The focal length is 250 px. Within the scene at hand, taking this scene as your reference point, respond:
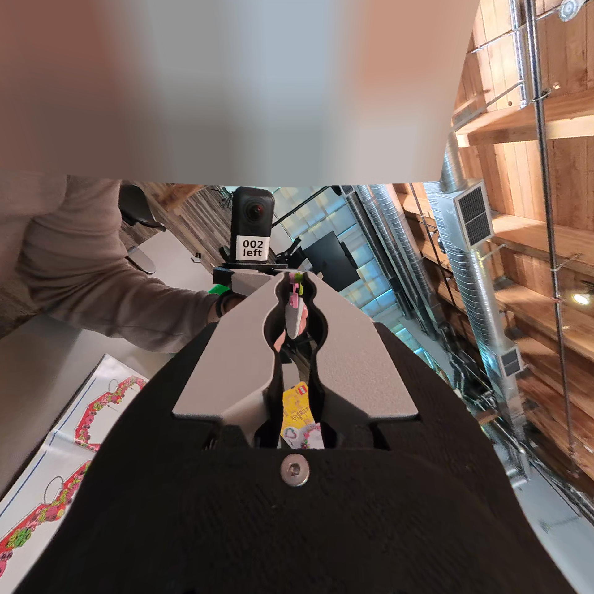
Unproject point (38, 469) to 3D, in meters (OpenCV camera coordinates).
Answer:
(-0.256, 0.170, 0.247)

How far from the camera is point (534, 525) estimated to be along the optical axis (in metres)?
4.998

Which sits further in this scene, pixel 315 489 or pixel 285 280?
pixel 285 280

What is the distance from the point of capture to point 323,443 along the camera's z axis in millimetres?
624

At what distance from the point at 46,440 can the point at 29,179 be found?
26.0 cm

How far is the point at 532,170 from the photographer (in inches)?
100.17

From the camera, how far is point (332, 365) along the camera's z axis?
0.256 feet

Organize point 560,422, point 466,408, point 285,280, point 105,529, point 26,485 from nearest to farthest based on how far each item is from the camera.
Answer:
point 105,529 < point 466,408 < point 285,280 < point 26,485 < point 560,422

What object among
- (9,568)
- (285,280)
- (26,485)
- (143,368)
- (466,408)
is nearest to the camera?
(466,408)

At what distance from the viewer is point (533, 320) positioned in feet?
10.983

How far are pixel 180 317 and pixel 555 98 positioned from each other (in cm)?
322.4

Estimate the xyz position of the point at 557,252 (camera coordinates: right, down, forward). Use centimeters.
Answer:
(254.1, -43.2, 242.7)

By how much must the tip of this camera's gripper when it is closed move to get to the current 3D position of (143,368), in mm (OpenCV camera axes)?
(-260, 134, 270)

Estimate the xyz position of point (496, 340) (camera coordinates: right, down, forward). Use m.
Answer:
(2.992, 0.657, 3.739)

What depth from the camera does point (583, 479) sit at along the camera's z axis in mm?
4615

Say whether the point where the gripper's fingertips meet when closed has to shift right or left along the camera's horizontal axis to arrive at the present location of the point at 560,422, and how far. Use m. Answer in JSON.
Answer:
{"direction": "right", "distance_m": 4.638}

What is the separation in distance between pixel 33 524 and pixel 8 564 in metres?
0.026

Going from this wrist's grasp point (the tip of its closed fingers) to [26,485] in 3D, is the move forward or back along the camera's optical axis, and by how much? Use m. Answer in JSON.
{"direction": "forward", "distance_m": 0.081}

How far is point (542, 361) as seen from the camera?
3983 mm

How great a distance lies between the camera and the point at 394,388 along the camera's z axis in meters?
0.071

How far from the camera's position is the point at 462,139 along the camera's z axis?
8.653 feet

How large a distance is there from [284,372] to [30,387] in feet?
2.480

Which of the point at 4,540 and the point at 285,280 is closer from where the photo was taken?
the point at 285,280

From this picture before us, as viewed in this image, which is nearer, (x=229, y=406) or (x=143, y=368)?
(x=229, y=406)

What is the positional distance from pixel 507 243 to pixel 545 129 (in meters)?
1.538

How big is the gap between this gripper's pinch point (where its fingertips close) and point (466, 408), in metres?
0.108

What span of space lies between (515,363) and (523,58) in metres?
3.870
